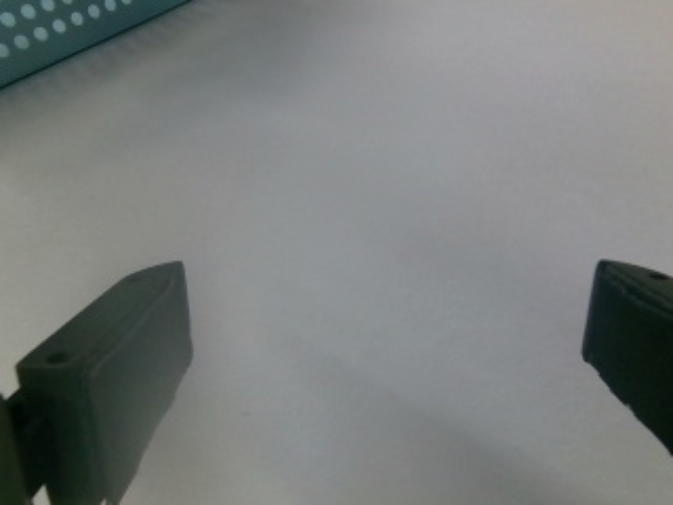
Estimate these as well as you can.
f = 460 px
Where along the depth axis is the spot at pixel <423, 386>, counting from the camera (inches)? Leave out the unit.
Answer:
5.9
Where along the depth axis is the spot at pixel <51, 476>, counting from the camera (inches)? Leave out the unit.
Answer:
2.5
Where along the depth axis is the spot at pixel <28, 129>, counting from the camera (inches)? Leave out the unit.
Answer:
11.5
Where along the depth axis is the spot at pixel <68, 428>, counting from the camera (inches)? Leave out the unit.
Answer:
2.4
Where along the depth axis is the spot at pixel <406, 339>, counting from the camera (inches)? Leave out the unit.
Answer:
6.3
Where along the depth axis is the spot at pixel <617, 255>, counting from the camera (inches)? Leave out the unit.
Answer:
6.9
